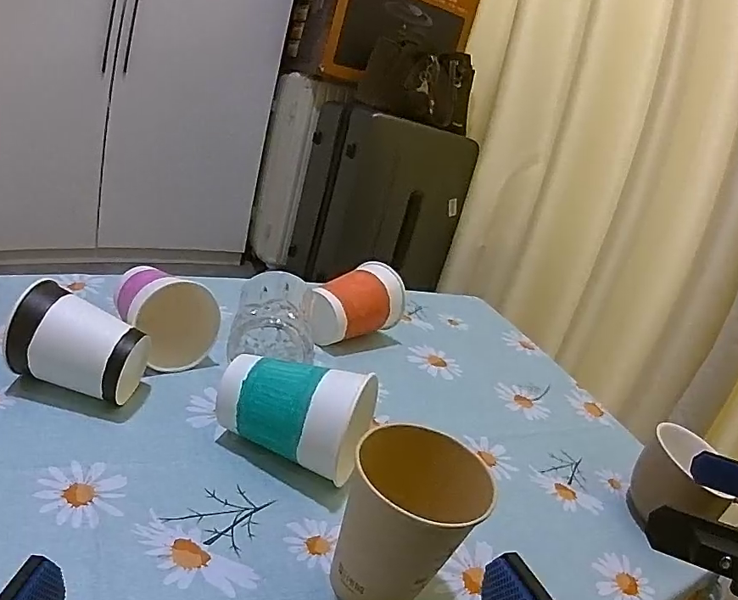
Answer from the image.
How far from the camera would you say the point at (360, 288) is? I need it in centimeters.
50.8cm
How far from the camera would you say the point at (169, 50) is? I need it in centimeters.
138.4cm
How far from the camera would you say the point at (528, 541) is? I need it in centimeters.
33.0cm
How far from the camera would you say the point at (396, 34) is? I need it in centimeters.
138.9cm
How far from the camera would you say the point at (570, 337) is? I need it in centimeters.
119.6cm
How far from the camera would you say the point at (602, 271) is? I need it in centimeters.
112.9cm
